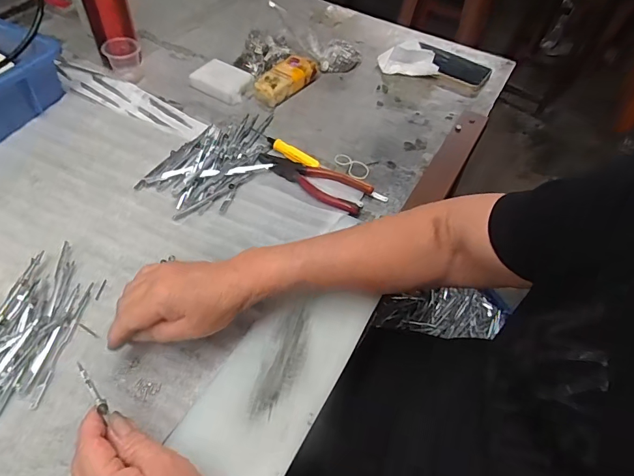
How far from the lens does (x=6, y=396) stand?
13.94 inches

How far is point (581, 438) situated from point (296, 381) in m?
0.224

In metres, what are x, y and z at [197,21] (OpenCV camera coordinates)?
(-0.209, -0.378, 0.750)

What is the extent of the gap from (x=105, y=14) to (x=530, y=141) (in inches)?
54.86

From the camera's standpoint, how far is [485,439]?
0.929 ft

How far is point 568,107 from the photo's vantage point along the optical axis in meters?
1.522

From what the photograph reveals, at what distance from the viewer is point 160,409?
36.0cm

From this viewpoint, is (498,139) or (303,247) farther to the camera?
(498,139)

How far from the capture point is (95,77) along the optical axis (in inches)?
25.02

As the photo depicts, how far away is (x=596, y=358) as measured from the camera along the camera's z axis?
8.89 inches

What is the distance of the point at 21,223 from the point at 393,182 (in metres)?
0.427

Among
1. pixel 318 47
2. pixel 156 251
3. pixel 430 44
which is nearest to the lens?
pixel 156 251

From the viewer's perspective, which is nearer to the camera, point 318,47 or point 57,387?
point 57,387

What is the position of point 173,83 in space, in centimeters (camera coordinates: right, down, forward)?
(-21.6, -23.3, 64.8)

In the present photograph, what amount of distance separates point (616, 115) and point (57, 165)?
1.608 meters

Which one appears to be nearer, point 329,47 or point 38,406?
point 38,406

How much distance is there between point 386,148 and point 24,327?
1.487ft

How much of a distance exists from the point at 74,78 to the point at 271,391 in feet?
1.816

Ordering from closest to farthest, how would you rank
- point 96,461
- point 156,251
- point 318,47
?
point 96,461, point 156,251, point 318,47

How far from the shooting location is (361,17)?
794 mm

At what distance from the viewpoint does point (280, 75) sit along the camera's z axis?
2.064 feet

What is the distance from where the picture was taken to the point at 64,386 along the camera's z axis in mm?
368

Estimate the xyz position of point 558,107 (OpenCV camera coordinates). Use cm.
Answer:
(86.5, -46.5, 153.8)
